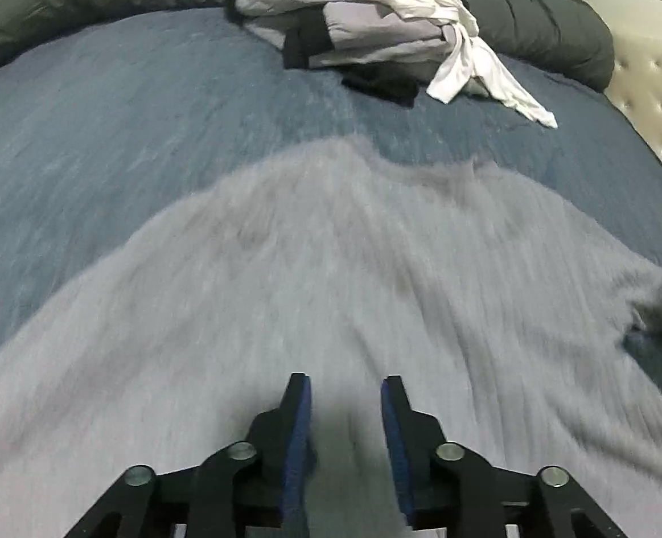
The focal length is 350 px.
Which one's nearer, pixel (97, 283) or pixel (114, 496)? pixel (114, 496)
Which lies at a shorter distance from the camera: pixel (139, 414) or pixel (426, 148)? pixel (139, 414)
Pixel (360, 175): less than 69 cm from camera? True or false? True
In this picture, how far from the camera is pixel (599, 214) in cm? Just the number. 42.7
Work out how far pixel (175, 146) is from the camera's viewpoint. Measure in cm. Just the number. 31.3
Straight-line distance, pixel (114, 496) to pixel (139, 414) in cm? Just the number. 14.9
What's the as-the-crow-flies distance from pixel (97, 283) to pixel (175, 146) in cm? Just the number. 16.6
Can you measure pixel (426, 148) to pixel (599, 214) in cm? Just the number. 31.2
